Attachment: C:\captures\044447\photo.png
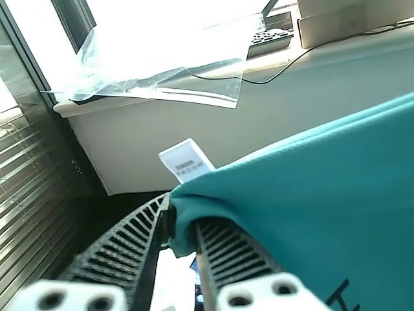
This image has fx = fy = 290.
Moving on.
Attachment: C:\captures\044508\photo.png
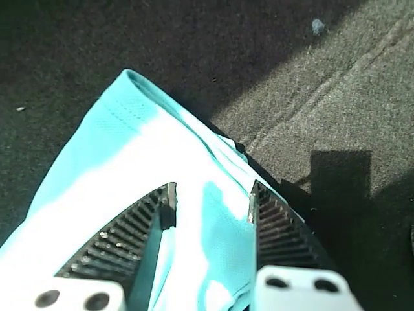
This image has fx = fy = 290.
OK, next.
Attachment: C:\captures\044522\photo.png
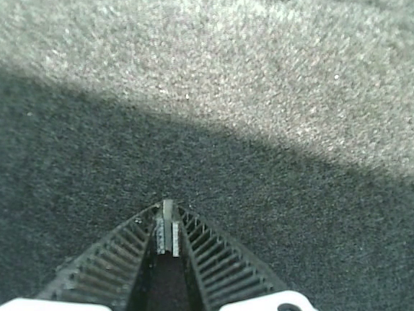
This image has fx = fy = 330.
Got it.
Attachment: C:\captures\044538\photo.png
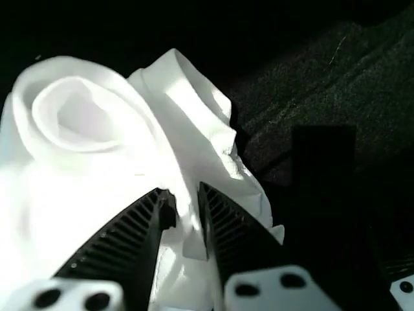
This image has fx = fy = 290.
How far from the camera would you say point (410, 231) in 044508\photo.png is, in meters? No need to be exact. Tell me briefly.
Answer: Close to 0.18 metres.
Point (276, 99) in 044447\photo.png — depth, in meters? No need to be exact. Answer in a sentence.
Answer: It's 0.58 metres away.
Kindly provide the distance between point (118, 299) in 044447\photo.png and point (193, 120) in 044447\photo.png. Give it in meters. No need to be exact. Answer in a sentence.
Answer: They're about 0.58 metres apart.
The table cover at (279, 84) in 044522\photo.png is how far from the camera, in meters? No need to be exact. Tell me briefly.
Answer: 0.14 metres from the camera.
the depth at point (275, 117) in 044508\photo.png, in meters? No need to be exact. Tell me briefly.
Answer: Roughly 0.17 metres.
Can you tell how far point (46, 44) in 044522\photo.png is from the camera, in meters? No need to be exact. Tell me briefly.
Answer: About 0.13 metres from the camera.
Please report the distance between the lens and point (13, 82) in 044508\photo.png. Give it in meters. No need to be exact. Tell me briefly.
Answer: 0.17 metres, roughly.
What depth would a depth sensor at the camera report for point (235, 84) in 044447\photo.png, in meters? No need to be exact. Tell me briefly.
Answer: Looks like 0.56 metres.
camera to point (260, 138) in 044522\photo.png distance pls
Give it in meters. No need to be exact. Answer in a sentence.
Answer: Point (260, 138) in 044522\photo.png sits about 0.14 metres away.
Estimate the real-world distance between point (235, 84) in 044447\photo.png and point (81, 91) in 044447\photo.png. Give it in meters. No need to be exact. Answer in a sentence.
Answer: It comes to 0.34 metres.
